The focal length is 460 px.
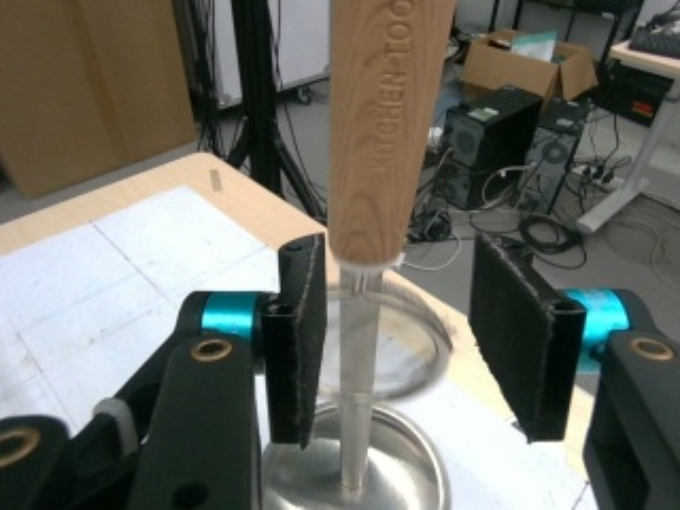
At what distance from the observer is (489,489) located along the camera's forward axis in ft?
1.121

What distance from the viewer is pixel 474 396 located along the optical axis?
40.1 cm

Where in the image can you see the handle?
(385, 128)

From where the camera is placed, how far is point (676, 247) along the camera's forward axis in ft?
5.149

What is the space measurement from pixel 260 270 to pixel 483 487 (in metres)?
0.315

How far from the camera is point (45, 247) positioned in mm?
556

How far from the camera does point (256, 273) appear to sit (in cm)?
52.5

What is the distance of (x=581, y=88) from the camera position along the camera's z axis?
2.293 metres

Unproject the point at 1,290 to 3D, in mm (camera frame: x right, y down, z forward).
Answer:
(-365, 38, 502)

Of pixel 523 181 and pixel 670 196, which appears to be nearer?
pixel 523 181

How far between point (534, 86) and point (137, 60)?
5.785 ft

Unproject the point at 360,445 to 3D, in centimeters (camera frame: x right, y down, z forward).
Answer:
(1.3, 11.8, 28.5)

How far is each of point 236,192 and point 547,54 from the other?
2229 millimetres

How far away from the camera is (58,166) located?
174.7 centimetres

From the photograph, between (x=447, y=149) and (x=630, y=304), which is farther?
(x=447, y=149)

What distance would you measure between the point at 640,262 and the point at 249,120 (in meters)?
1.366

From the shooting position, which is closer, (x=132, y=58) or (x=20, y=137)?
(x=20, y=137)

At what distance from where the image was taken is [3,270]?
0.523 metres
